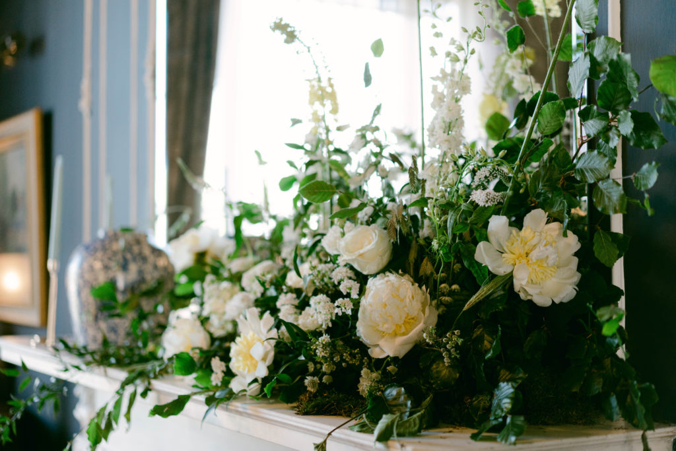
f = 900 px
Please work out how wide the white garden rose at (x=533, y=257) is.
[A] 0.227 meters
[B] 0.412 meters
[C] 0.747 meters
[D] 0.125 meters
D

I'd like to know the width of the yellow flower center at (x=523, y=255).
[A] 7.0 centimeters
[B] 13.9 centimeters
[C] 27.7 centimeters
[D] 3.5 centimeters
A

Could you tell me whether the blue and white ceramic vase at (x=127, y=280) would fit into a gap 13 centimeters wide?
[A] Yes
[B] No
B

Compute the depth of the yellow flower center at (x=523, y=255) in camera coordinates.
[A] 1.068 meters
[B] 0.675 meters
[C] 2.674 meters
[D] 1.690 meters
A

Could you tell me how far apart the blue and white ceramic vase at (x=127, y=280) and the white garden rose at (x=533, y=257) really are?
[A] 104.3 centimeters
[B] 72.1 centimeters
A

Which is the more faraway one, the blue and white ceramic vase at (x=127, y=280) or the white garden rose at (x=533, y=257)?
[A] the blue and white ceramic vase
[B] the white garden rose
A

